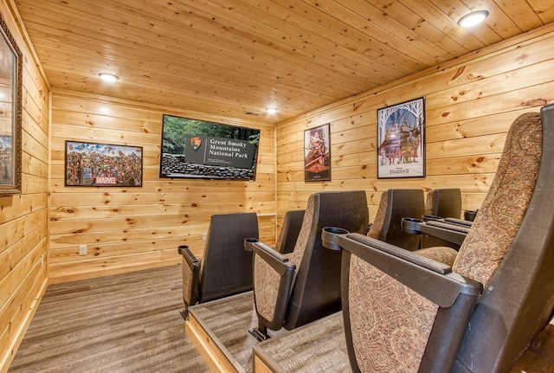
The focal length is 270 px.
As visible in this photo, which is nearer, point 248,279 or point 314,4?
point 314,4

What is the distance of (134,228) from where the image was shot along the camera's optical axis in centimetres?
374

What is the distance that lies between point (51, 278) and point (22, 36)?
8.67 ft

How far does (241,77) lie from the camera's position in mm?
2963

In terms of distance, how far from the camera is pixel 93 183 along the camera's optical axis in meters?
3.44

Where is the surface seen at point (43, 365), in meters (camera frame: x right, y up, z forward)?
(-1.54, -1.18, 1.77)

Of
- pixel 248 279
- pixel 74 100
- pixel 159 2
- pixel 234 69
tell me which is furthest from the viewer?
pixel 74 100

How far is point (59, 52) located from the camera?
2.39 meters

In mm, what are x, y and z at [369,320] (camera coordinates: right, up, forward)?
(338, -492, 981)

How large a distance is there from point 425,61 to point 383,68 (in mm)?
378

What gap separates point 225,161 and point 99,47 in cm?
225

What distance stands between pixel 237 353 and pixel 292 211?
0.96 m

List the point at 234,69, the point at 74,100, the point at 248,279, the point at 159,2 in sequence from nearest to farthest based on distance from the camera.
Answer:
the point at 159,2, the point at 248,279, the point at 234,69, the point at 74,100

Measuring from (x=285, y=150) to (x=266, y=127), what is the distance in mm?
573

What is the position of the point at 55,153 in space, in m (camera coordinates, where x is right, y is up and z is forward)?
(-2.69, 0.40, 3.26)

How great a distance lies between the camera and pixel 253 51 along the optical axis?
241 cm

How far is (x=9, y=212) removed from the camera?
5.87ft

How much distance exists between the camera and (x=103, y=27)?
6.61 ft

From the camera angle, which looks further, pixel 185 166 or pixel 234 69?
pixel 185 166

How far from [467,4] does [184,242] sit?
4105mm

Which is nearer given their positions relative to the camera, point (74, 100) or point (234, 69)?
point (234, 69)

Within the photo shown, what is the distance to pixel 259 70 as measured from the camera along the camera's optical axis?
9.18 feet

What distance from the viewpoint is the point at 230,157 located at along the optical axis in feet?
14.2
